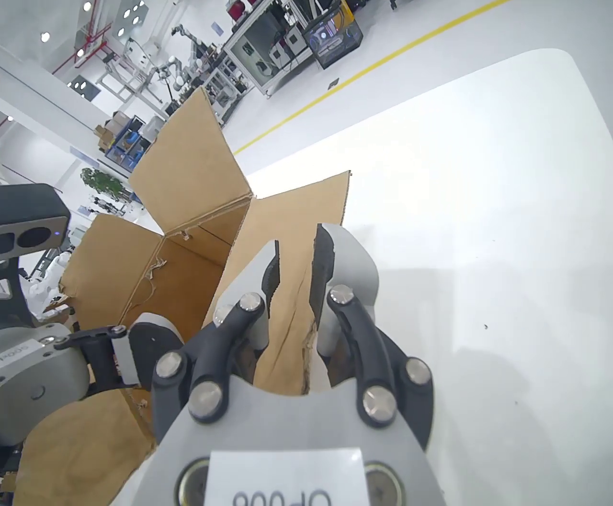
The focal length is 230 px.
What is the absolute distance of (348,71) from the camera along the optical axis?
2.05m

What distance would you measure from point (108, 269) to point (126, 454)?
1.041 ft

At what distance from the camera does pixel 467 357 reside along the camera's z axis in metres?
0.19

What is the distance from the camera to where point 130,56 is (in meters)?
4.70

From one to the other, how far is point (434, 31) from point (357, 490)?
233.5cm

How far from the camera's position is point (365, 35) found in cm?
219.5

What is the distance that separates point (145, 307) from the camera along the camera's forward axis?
39.6cm

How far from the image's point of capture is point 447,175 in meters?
0.28

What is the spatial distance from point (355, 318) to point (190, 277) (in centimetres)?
42.8

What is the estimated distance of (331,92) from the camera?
6.778ft

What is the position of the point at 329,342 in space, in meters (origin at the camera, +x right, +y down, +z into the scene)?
(0.012, 0.036, 0.085)

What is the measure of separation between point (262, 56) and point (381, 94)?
7.479 feet

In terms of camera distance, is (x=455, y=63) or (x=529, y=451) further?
(x=455, y=63)

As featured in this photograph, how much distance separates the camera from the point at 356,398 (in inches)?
2.42

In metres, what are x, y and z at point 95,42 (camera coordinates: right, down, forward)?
(-4.452, -4.471, 4.535)

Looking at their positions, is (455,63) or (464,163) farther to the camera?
(455,63)

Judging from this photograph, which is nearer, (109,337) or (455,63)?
(109,337)

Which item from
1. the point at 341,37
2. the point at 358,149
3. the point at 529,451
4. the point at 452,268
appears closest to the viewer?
the point at 529,451

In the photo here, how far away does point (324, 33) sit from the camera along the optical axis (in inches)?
86.38

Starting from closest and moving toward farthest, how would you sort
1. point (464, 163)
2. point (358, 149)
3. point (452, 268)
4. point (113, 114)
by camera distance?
1. point (452, 268)
2. point (464, 163)
3. point (358, 149)
4. point (113, 114)

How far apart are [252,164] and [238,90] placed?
10.482ft

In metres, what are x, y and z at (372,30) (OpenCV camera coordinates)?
(0.737, -2.125, 2.139)

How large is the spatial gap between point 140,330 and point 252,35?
3.86m
